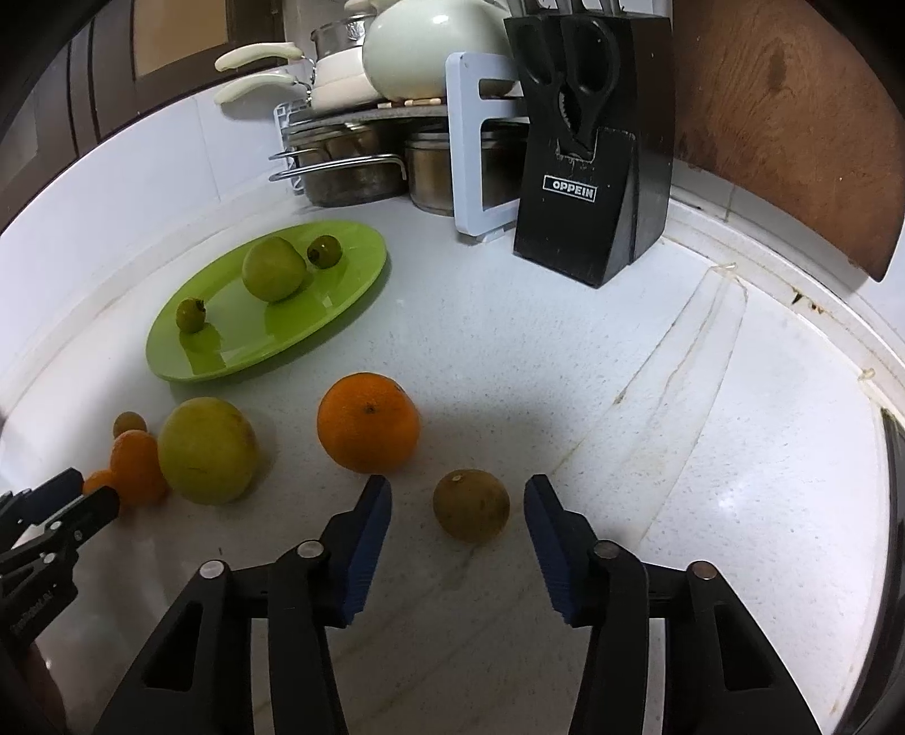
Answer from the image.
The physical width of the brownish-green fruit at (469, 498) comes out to 27 mm.
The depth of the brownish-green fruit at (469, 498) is 114 mm.
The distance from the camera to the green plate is 217 mm.
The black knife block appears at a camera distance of 169 mm.
